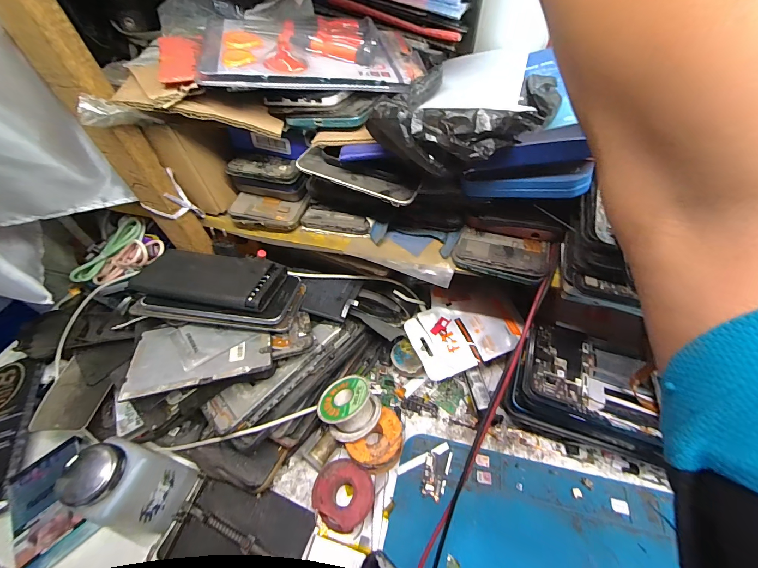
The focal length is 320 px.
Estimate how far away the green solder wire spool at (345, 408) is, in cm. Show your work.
Endpoints: (320, 420), (370, 382)
Real size ≈ 6.1 cm
Size in the image = sqrt((370 - 320)^2 + (420 - 382)^2) = 63 px
Depth = focal length * real size / size in the image = 320 * 6.1 / 63 = 31.0 cm
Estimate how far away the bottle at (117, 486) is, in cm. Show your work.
Endpoints: (73, 460), (177, 512)
Real size ≈ 9.8 cm
Size in the image = sqrt((177 - 73)^2 + (512 - 460)^2) = 116 px
Depth = focal length * real size / size in the image = 320 * 9.8 / 116 = 27.0 cm
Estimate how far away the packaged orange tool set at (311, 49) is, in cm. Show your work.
Endpoints: (198, 61), (426, 68)
Real size ≈ 19.7 cm
Size in the image = sqrt((426 - 198)^2 + (68 - 61)^2) = 228 px
Depth = focal length * real size / size in the image = 320 * 19.7 / 228 = 27.6 cm
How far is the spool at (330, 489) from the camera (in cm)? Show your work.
Endpoints: (343, 458), (343, 534)
Real size ≈ 6.7 cm
Size in the image = 534 - 458 = 76 px
Depth = focal length * real size / size in the image = 320 * 6.7 / 76 = 28.2 cm
